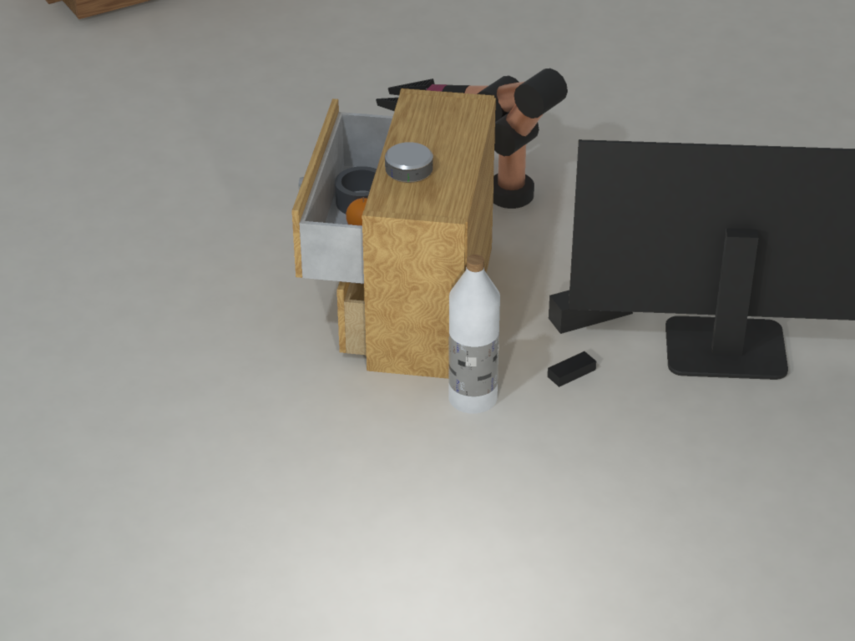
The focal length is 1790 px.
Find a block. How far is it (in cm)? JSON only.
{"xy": [571, 369], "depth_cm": 327.2}
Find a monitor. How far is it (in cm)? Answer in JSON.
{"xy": [715, 244], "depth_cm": 319.9}
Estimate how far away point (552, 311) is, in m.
3.40
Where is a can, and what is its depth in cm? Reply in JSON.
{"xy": [408, 162], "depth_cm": 315.2}
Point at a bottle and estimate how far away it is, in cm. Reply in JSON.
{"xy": [473, 340], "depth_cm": 310.5}
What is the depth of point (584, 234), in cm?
320.4
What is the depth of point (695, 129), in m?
3.94
